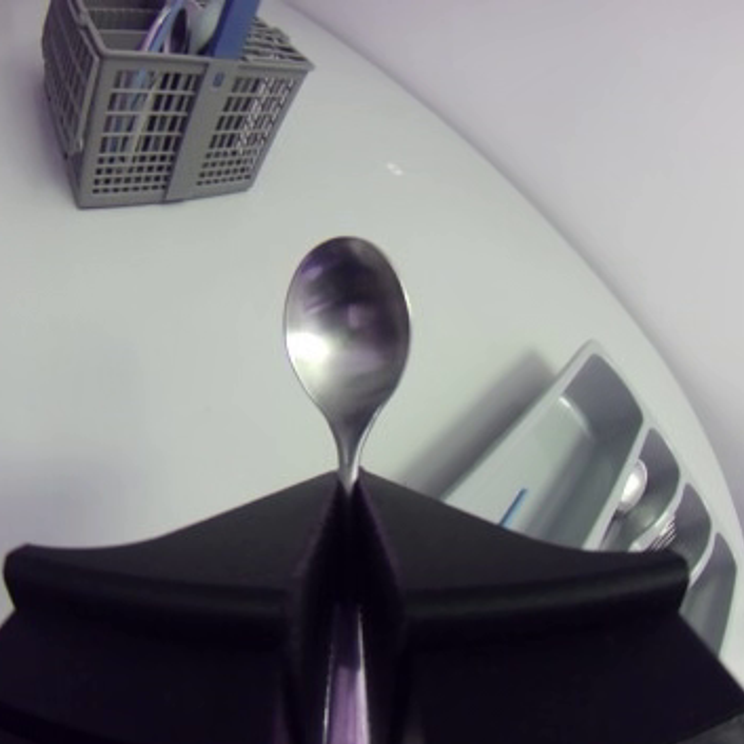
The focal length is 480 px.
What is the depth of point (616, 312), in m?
0.604
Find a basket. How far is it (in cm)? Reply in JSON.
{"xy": [169, 119], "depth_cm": 25.5}
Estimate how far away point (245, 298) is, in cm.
30.2
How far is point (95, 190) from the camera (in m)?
0.272
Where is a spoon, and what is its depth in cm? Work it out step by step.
Location: (346, 308)
Opposite edges: (347, 239), (347, 492)
Size in the image = 492 − 239 = 253 px
True size ≈ 5.3 cm
Distance from the camera = focal length × true size / size in the image = 480 × 5.3 / 253 = 10.1 cm
